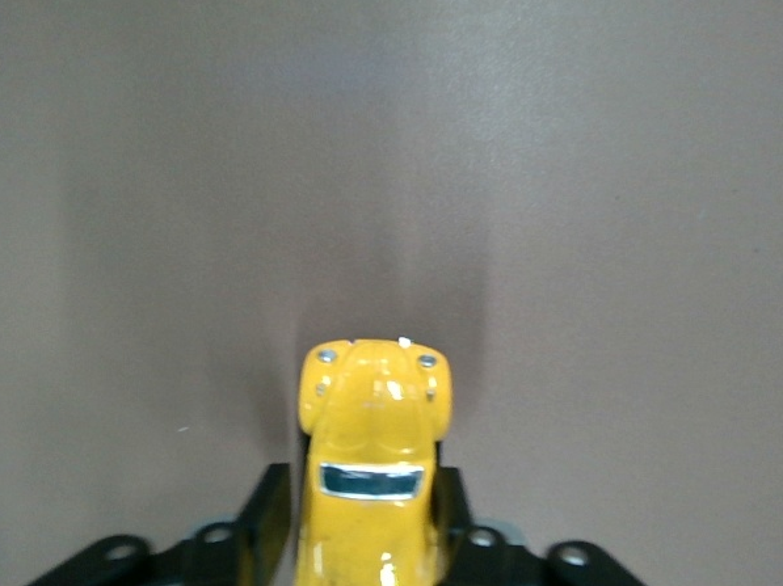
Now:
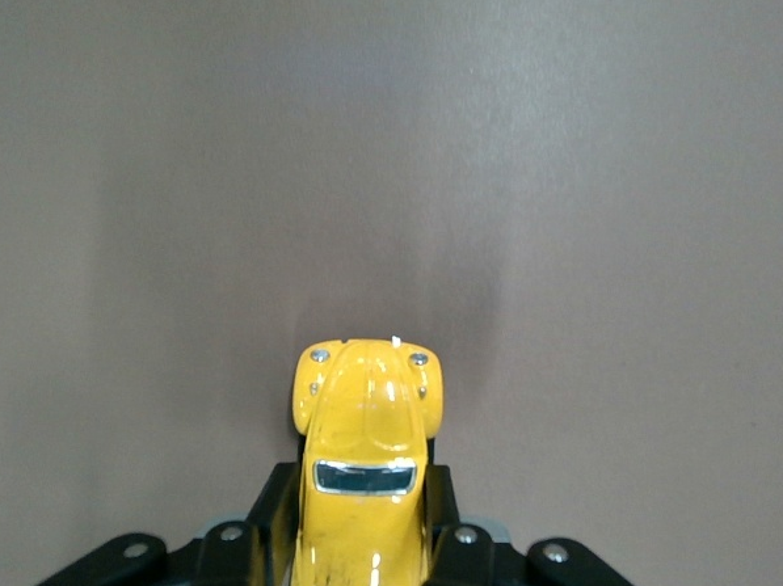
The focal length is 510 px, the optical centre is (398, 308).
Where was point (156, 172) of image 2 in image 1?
[113, 38]
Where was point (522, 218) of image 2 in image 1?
[497, 53]
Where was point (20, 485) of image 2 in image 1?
[8, 376]
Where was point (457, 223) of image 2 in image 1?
[429, 64]
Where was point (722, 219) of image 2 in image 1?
[706, 37]
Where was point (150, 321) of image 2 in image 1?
[122, 195]
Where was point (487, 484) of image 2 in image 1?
[485, 334]
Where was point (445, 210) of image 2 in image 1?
[416, 52]
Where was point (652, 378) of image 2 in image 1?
[647, 210]
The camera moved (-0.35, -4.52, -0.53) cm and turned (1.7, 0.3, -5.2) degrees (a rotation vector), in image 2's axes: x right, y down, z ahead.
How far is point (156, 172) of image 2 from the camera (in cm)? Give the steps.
Same point in image 1: (113, 38)
Lens distortion: small
Without the rotation = (113, 38) rotated by (-1.7, -0.3, 5.2) degrees = (139, 32)
Parallax in y = 32 - 172 = -140 px
Pixels from centre = 32 - 308 = -276 px
Depth = (focal length * move down - pixels from centre * move ahead) / parallax = (510 * (-4.52) - (-276) * (-0.53)) / (-140) = (-2305.2 - 146.28) / (-140) = -2451.48 / (-140) = 17.5 cm
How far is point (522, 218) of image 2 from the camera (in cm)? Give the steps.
Same point in image 1: (497, 53)
Lens distortion: small
Without the rotation = (497, 53) rotated by (-1.7, -0.3, 5.2) degrees = (515, 82)
Parallax in y = 82 - 218 = -136 px
Pixels from centre = 82 - 308 = -226 px
Depth = (focal length * move down - pixels from centre * move ahead) / parallax = (510 * (-4.52) - (-226) * (-0.53)) / (-136) = (-2305.2 - 119.78) / (-136) = -2424.98 / (-136) = 17.8 cm
